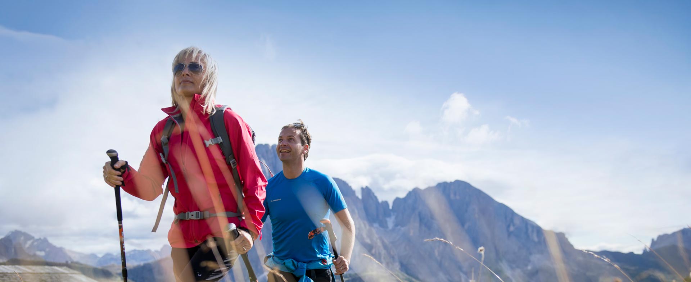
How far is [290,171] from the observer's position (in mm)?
6410

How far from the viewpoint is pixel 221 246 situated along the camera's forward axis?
357 cm

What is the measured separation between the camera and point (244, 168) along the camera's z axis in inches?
147

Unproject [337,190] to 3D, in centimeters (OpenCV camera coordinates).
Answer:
(-12, 70, 624)

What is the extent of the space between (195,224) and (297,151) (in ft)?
9.41

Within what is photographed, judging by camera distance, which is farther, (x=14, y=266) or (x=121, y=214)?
(x=14, y=266)

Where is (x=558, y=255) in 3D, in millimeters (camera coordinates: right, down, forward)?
(1905, 1027, 3941)

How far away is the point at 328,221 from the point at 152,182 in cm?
251

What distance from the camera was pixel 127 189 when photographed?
3885mm

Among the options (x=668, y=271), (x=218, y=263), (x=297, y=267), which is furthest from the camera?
(x=297, y=267)

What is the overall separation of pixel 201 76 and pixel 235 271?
1977mm

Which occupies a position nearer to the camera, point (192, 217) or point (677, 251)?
point (192, 217)

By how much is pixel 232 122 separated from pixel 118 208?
1.26 metres

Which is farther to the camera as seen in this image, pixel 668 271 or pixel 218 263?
pixel 668 271

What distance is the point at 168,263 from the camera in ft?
11.2

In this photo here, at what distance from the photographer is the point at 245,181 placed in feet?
12.2

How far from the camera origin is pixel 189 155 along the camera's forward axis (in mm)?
3846

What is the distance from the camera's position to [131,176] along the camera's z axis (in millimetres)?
3855

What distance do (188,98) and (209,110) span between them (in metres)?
0.33

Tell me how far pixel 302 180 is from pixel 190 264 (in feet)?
9.50

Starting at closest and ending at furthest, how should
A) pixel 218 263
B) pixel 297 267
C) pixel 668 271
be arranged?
pixel 218 263 < pixel 668 271 < pixel 297 267

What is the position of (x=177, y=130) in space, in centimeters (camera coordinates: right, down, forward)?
(-151, -10, 398)

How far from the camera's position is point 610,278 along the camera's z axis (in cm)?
336
